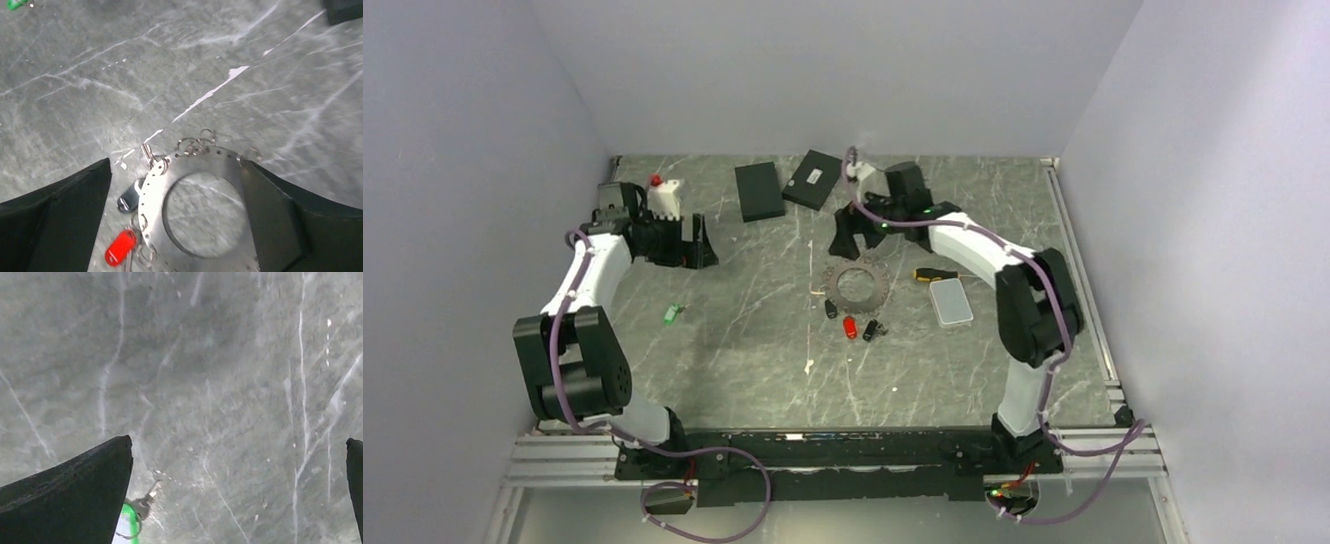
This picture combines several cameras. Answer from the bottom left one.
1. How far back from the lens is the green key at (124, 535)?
About 26.5 cm.
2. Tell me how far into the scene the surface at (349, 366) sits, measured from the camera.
About 26.7 cm.
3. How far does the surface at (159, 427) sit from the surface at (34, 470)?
About 8.1 cm.
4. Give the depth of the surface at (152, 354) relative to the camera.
About 24.9 cm.
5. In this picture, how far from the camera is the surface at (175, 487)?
About 26.6 cm.
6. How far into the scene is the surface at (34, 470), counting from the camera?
About 25.2 cm.
